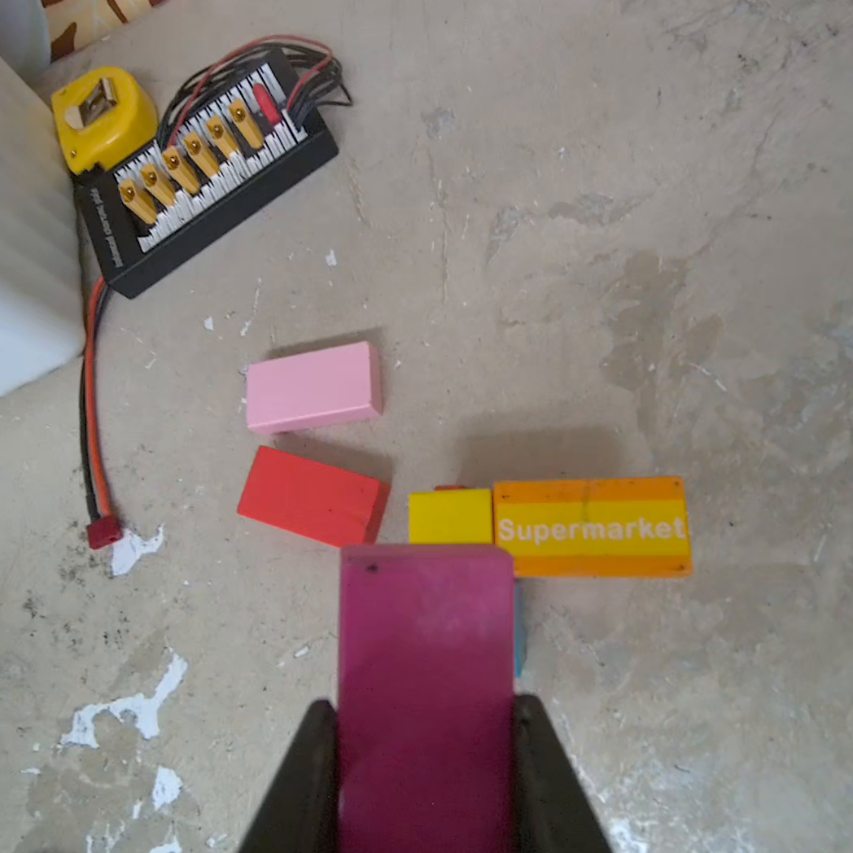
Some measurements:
[request] What gripper opening do I need for the pink bar located at (312, 386) in centimeters?
[reply] 3.3
[request] Which is the more distant of the orange block located at (592, 528) and the red bar located at (312, 496)?
[reply] red bar
[request] how big is the red bar located at (312, 496) lengthwise
(Unit: centimeters)
[reply] 6.1
[request] Give an estimate of the overall length of the pink bar located at (312, 386). (Unit: centimeters)
[reply] 6.3
[request] Find which of the pink bar located at (312, 386) and the magenta bar located at (425, 638) lies farther from the camera.
[reply] pink bar
